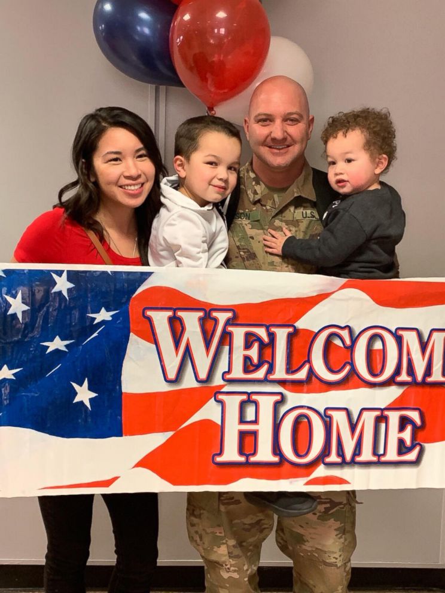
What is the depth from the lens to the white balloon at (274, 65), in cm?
158.3
